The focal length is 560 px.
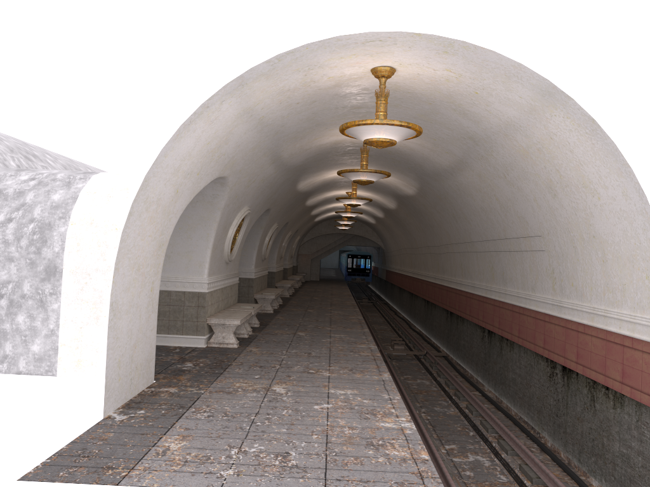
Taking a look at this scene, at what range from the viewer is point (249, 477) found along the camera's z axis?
431 cm

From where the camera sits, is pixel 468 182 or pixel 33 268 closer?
pixel 33 268

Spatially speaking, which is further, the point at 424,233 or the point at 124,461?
the point at 424,233

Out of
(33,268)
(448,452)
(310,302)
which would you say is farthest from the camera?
(310,302)

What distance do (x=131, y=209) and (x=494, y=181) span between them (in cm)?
613

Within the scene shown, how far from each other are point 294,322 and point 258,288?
3.16 meters

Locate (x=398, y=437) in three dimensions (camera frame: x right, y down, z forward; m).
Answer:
(0.71, 1.88, 5.43)

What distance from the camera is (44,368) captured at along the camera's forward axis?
7.29 m

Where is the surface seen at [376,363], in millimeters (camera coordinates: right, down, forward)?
(835, 1956, 9202)

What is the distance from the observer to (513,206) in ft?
30.6

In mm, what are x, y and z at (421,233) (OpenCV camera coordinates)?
(3294, -359, 19279)

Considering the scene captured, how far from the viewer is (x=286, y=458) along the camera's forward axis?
4.75 meters

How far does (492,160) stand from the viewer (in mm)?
8763

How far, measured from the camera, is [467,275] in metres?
14.0

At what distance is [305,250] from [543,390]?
88.1 ft

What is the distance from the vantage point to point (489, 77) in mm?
6290

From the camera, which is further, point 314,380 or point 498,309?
point 498,309

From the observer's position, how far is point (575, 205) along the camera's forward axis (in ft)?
23.5

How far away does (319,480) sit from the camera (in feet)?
14.2

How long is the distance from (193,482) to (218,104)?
3.73 metres

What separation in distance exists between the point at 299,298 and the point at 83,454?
17.1 meters

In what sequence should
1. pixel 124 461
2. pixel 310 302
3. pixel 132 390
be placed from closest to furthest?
pixel 124 461 → pixel 132 390 → pixel 310 302

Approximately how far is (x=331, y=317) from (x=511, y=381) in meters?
6.00
